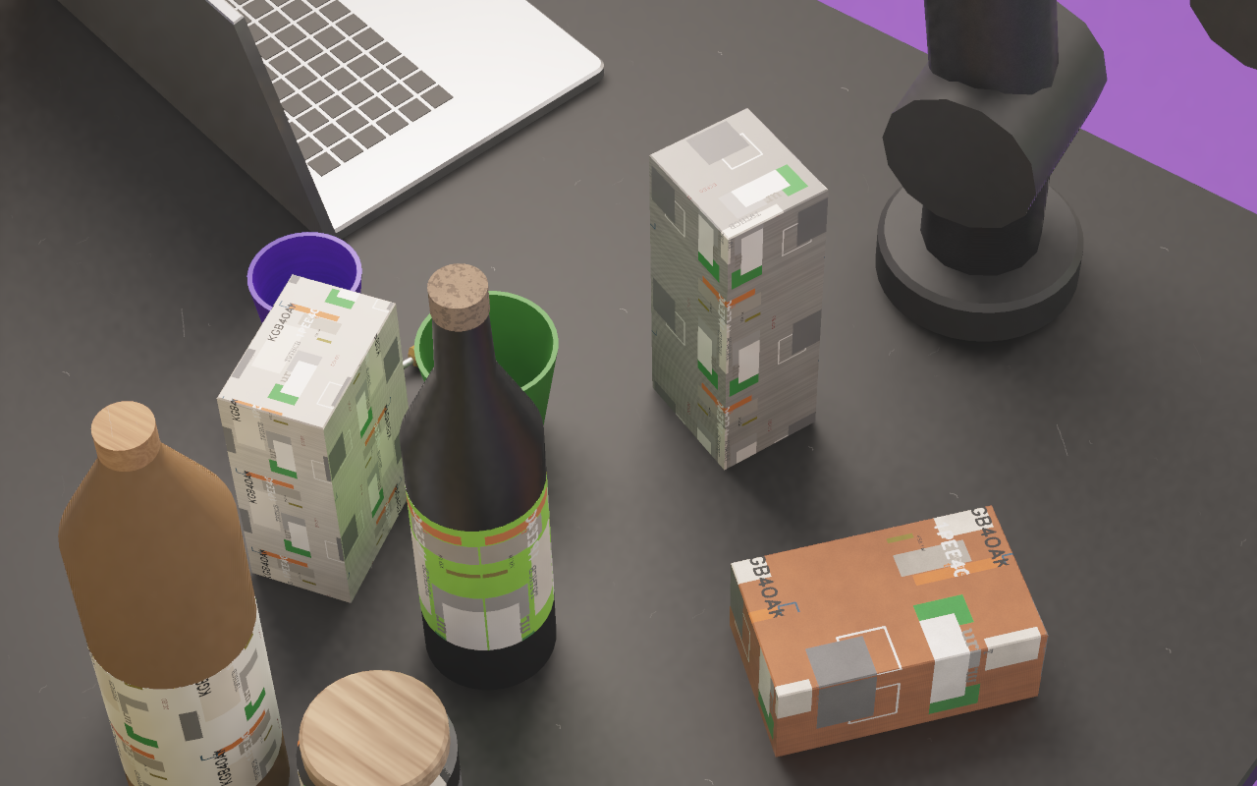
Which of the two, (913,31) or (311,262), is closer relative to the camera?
(311,262)

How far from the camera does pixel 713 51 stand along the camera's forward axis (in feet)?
6.251

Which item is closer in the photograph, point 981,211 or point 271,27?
point 981,211

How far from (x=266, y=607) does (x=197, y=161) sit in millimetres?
372

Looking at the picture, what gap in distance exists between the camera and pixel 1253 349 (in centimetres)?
172.6

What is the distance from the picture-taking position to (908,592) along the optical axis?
1.536 m

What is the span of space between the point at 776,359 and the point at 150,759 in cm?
43.4

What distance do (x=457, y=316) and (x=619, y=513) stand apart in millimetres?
321

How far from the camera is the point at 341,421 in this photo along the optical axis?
1.512 meters

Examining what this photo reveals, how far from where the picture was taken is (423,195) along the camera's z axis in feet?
5.979

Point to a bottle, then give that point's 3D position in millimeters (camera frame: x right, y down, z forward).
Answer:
(477, 499), at (-78, 55, 1437)

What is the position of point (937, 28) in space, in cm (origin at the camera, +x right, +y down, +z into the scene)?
(17.8, -21.0, 159.4)

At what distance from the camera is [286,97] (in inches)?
73.46

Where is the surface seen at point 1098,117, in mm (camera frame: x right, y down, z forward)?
(525, -308, 3092)

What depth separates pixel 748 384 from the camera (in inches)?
63.89

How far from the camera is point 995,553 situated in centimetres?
155.3

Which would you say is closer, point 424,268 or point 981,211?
point 981,211

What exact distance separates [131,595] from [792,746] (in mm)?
401
